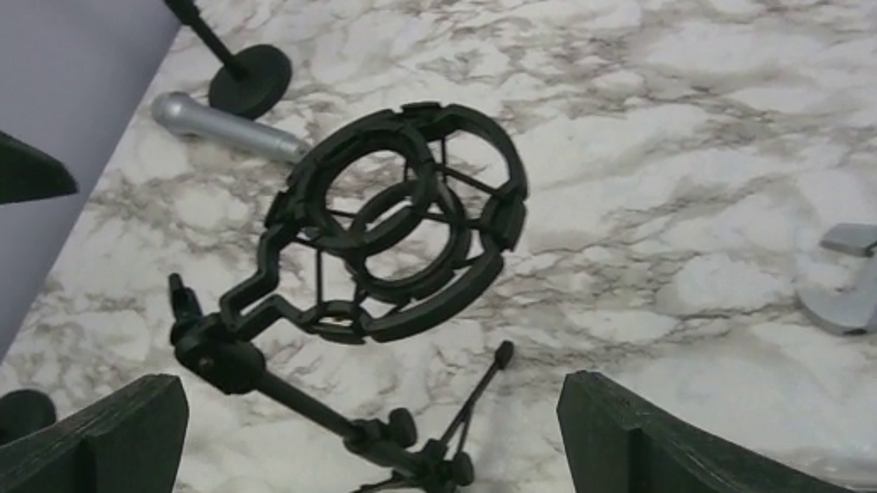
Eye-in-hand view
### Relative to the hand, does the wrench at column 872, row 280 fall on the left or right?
Pretty sure it's right.

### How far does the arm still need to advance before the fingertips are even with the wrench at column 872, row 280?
Close to 19.5 centimeters.

